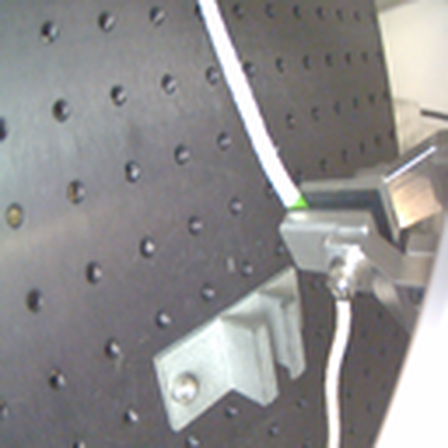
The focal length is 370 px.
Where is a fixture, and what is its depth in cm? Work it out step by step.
Location: (236, 362)
Opposite edges: (164, 411), (298, 322)
Apparent size = √((298 - 164)² + (411 - 322)²) = 161 px
Physical size ≈ 6.9 cm
Distance = focal length × physical size / apparent size = 370 × 6.9 / 161 = 15.9 cm
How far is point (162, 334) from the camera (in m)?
0.154
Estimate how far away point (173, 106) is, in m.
0.156
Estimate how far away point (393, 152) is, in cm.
27.8
